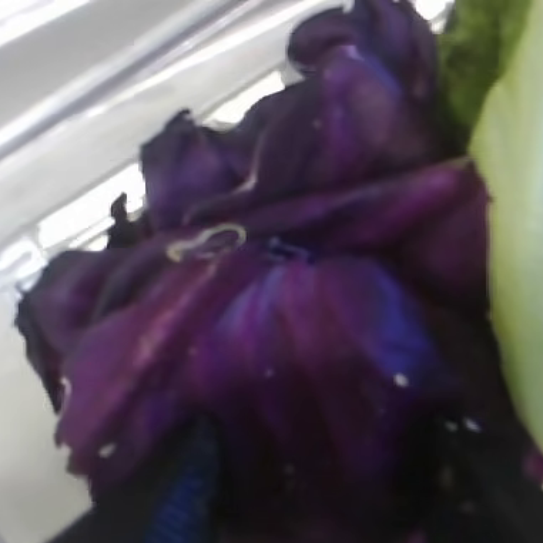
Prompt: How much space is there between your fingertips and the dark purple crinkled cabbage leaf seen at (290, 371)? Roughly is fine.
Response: Looks like 3 cm.

